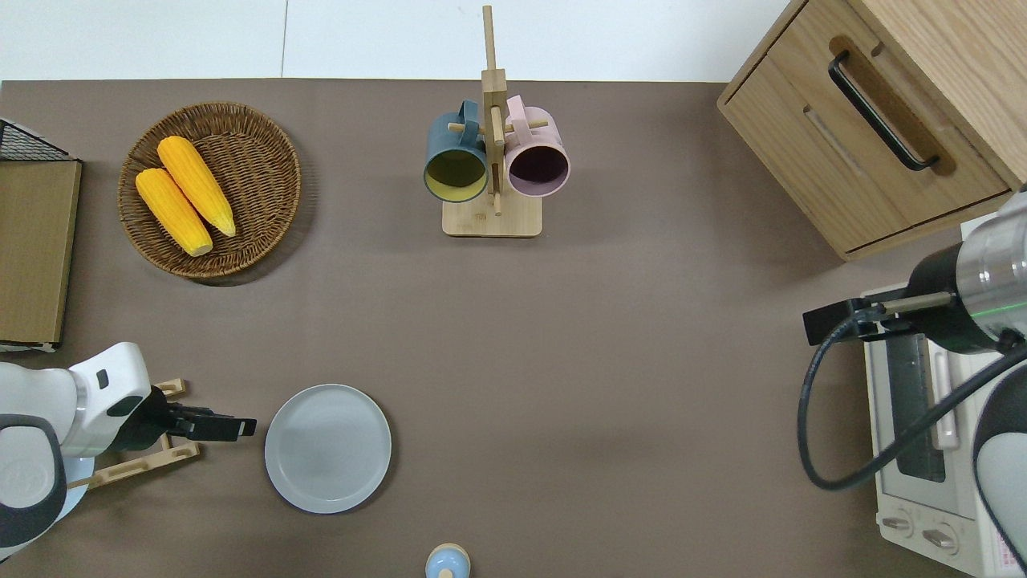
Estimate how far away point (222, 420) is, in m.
0.653
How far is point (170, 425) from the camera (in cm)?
63.0
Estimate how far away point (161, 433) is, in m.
0.623
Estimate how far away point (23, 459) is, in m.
0.462
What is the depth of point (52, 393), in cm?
52.4
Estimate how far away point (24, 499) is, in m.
0.452
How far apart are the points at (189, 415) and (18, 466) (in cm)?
19.6
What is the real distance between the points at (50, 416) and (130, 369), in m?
0.072
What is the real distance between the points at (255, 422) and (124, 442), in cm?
15.3
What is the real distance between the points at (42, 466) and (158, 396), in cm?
15.7
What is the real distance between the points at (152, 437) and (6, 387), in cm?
15.5
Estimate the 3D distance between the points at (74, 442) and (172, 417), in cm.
9.9
